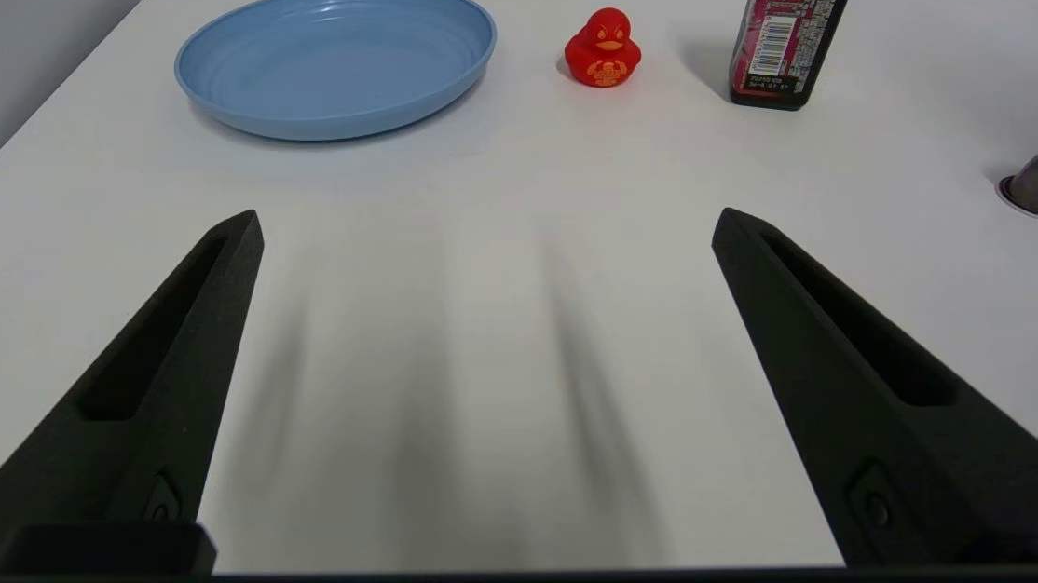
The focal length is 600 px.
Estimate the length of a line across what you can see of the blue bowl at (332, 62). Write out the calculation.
Actual size ~ 19.4 cm
Edges: (176, 78), (494, 46)
Size in pixels = sqrt((494 - 176)**2 + (78 - 46)**2) = 320 px
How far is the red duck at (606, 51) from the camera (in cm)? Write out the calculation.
Actual size ~ 3.9 cm
Edges: (582, 29), (630, 73)
Size in pixels = sqrt((630 - 582)**2 + (73 - 29)**2) = 65 px
Depth = focal length * actual size / size in pixels = 600 * 3.9 / 65 = 36.0 cm
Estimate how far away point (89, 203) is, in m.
0.311
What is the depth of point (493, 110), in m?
0.357
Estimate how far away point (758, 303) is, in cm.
10.6
